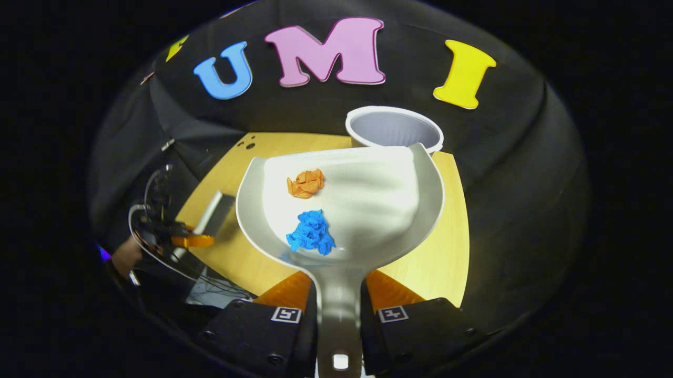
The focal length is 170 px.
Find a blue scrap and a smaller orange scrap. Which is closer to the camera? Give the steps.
Blue scrap: at (312, 232), depth ≈ 14.8 cm
Smaller orange scrap: at (305, 183), depth ≈ 16.9 cm
Comparison: 14.8 < 16.9
Answer: blue scrap
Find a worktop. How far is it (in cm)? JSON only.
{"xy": [447, 251], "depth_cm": 30.5}
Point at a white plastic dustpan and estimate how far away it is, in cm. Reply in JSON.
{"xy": [368, 205], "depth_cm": 15.8}
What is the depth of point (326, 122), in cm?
53.5
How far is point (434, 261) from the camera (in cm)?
29.7
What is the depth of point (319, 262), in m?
0.132
